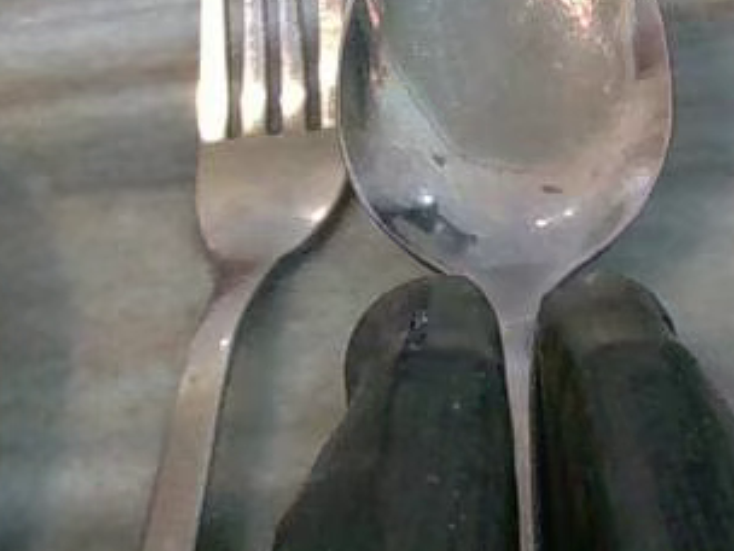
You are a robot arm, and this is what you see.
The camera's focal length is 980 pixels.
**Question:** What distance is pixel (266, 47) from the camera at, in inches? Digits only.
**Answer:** 6.2

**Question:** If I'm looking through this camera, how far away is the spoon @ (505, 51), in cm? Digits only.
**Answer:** 11.7

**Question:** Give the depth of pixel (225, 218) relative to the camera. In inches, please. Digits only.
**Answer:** 5.2

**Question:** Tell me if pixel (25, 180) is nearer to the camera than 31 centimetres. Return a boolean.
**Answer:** True

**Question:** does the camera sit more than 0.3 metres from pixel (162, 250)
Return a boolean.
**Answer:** False

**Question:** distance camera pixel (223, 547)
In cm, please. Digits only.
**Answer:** 10.0

